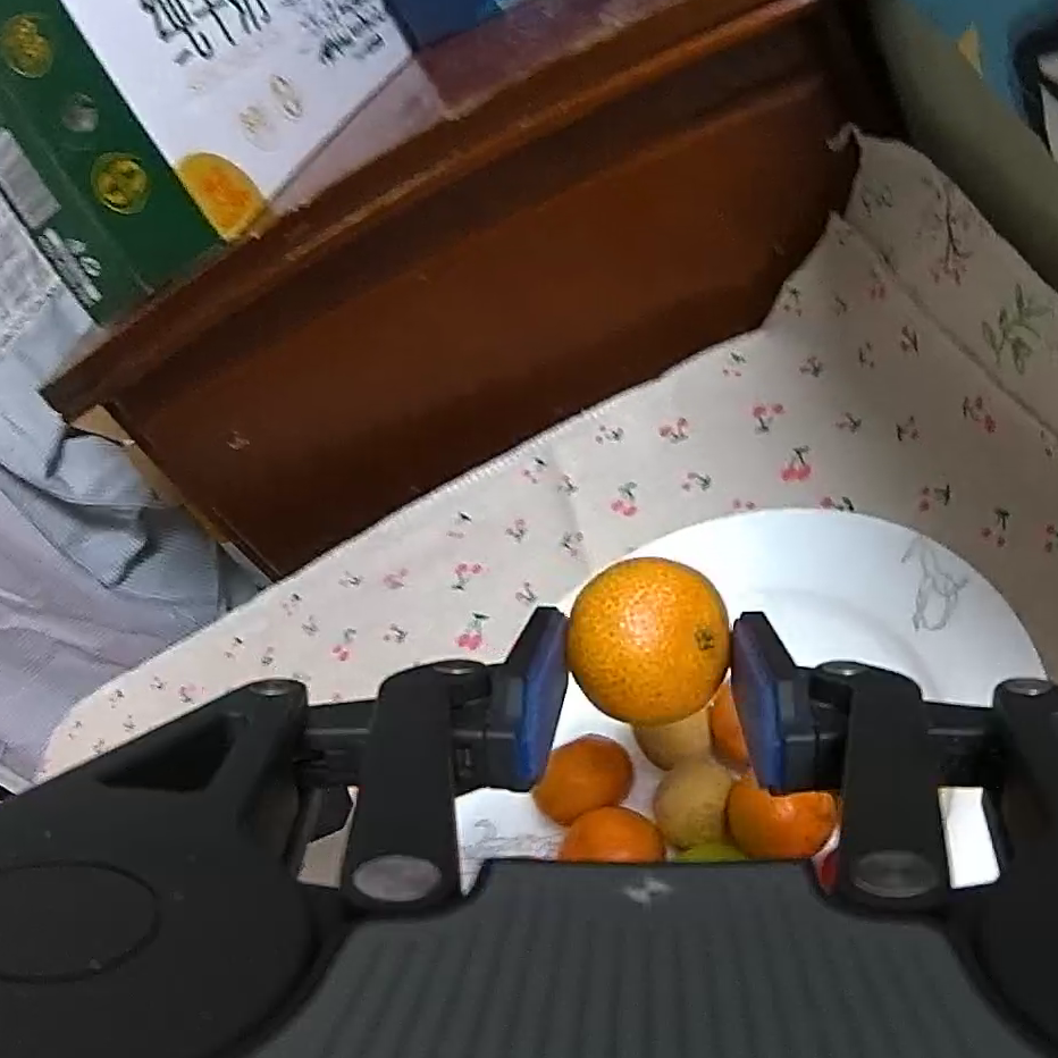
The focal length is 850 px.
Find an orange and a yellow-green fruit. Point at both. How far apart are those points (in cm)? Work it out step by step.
Orange: pixel (646, 628), depth ≈ 14.0 cm
Yellow-green fruit: pixel (690, 797), depth ≈ 22.3 cm
Offset across the image ≈ 7.1 cm
Depth offset = 22.3 - 14.0 = 8.3 cm
Total distance = √(offset across the image² + depth offset²) = √(7.1² + 8.3²) = 10.9 cm
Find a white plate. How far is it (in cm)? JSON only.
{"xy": [848, 587], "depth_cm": 27.3}
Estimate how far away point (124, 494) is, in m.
0.614
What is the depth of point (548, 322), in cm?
41.3
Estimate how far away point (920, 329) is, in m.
0.302
